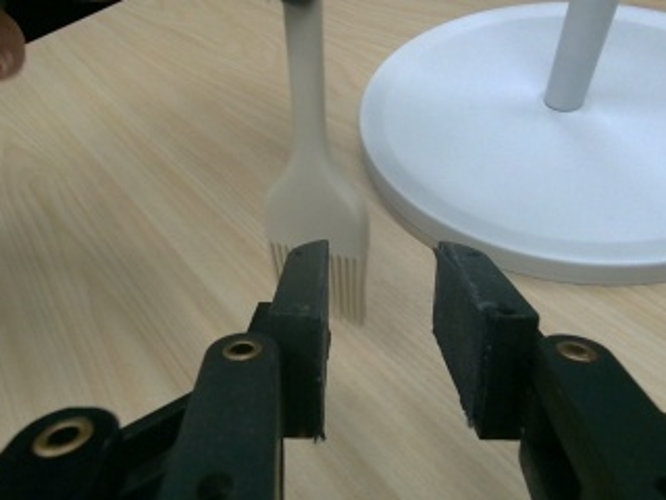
Prompt: Depth reading at the surface at <127, 392>? [cm] Roughly is fine. Tell me briefly.
Response: The surface at <127, 392> sits 18cm from the camera.

Prompt: depth from camera for the surface at <460, 440>
[cm] Roughly is fine. Use a full sentence.
Response: Relative to the camera, the surface at <460, 440> sits at a depth of 15cm.

Prompt: Looking at this photo, what's the depth of the surface at <304, 207>? [cm] Roughly is fine. Tell me briefly.
Response: The surface at <304, 207> sits 13cm from the camera.

Prompt: At what distance from the camera does the surface at <198, 417> appear? [cm] Roughly is fine. Use a full sentence.
Response: In camera coordinates, the surface at <198, 417> has a depth of 6cm.

Prompt: Need depth of the surface at <585, 382> from the camera. [cm] Roughly is fine. Use a full sentence.
Response: The distance between the camera and the surface at <585, 382> comes out to 6cm.

Prompt: If I'm looking through this camera, how far away is the surface at <346, 82>? [cm] Roughly is fine. Use a full sentence.
Response: In camera coordinates, the surface at <346, 82> has a depth of 29cm.

